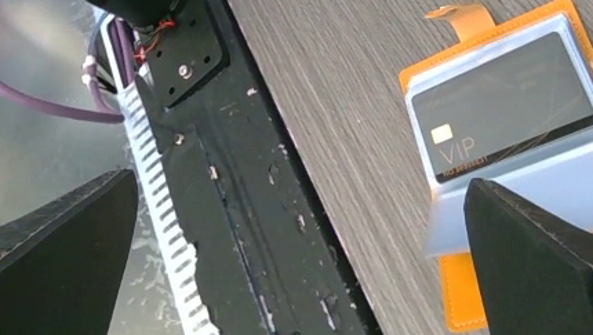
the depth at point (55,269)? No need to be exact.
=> Roughly 11 cm.
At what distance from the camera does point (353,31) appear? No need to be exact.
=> Roughly 39 cm.
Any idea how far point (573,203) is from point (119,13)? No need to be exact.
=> Roughly 36 cm.
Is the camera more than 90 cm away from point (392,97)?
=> No.
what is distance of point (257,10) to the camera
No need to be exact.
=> Roughly 44 cm.
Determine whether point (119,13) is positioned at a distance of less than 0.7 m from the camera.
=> Yes.
